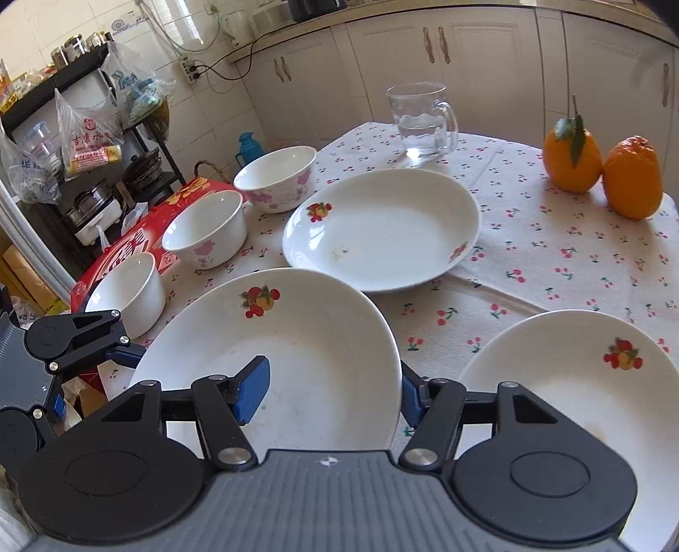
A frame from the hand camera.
sensor-to-red box at <140, 242> distance (cm) ... 56
sensor-to-cherry-print tablecloth at <551, 263> distance (cm) ... 22
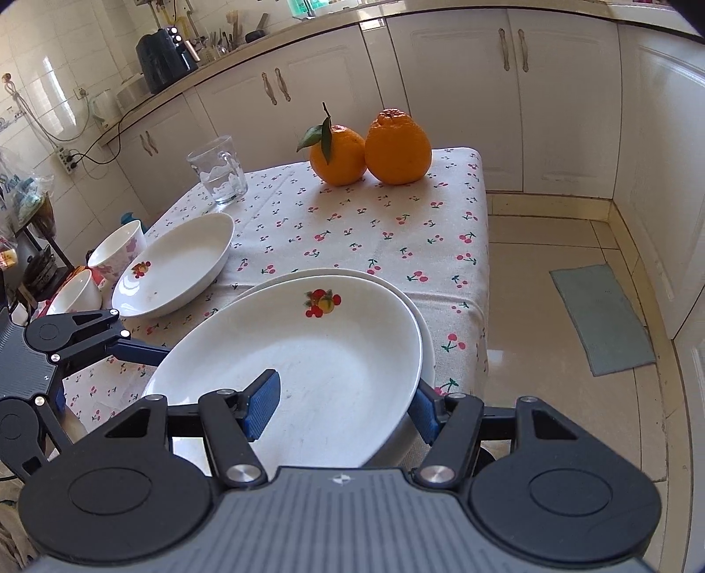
sensor-to-top plate at <309, 353> distance (cm) ... 19
sensor-to-spot at <63, 354> distance (cm) ... 16
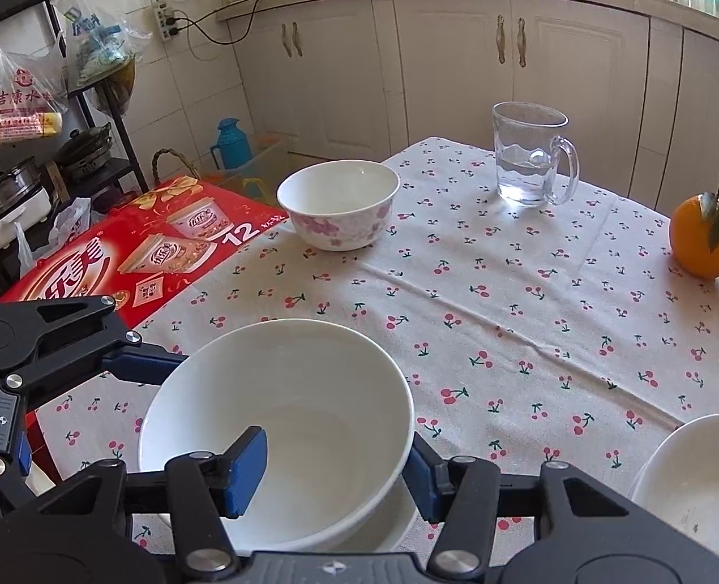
sensor-to-spot at <479, 257> distance (cm) ... 36
sensor-to-spot at <137, 90> distance (cm) ... 136
